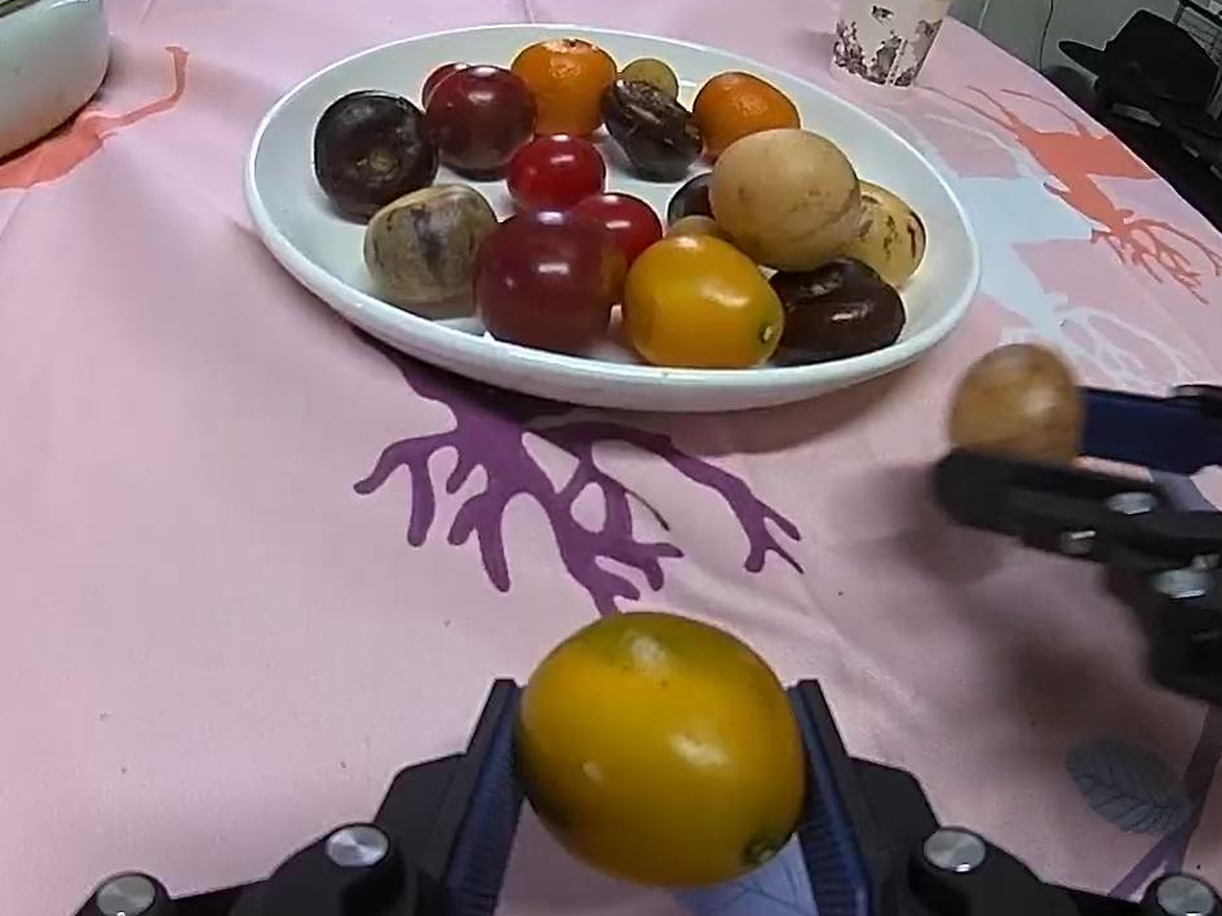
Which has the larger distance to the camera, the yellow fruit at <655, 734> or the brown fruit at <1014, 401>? the brown fruit
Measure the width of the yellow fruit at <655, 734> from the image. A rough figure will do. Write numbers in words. four centimetres
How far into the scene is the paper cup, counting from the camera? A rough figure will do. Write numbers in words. thirty-seven centimetres
